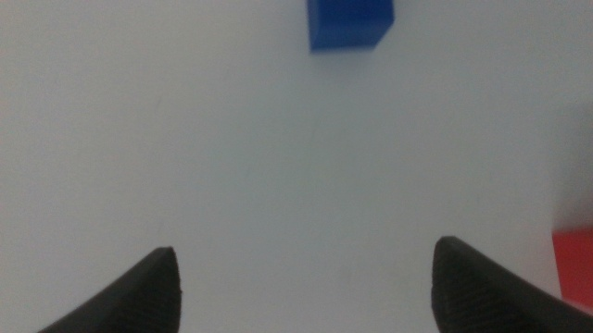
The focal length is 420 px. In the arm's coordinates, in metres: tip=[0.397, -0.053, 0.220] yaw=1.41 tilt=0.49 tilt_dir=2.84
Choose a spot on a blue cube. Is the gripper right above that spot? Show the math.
Blue cube: at (350, 23)
Where the gripper would land: (287, 233)
Error right in the image ≈ 0.045 m
Error up in the image ≈ 0.139 m
Image right, in the arm's axes = (cos(yaw), sin(yaw)) = (cos(1.41), sin(1.41)) = (0.160, 0.987)
Image up, in the arm's axes = (-sin(yaw), cos(yaw)) = (-0.987, 0.160)
Move = error right × image right + error up × image up = 0.045 × (0.160, 0.987) + 0.139 × (-0.987, 0.160) = (-0.130, 0.067) m
Goal = tip + move = (0.397, -0.053) + (-0.130, 0.067) = (0.267, 0.014) m
Distance to move = √((-0.130)² + 0.067²) = 0.146 m
Lined up (within 0.02 m)? 0.146 ≥ 0.02, so no
